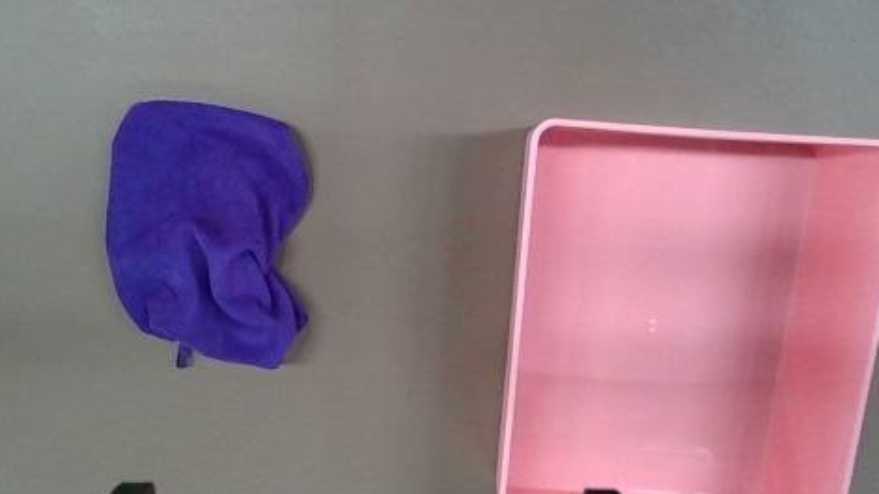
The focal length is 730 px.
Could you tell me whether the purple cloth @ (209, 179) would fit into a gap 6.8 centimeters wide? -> nope
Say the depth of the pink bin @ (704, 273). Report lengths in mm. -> 565 millimeters or so.
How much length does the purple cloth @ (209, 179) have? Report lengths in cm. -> Roughly 18.9 centimeters.
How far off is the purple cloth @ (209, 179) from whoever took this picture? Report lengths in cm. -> Somewhere near 54.2 centimeters.
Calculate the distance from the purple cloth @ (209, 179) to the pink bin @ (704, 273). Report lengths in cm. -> Straight line: 38.8 centimeters.
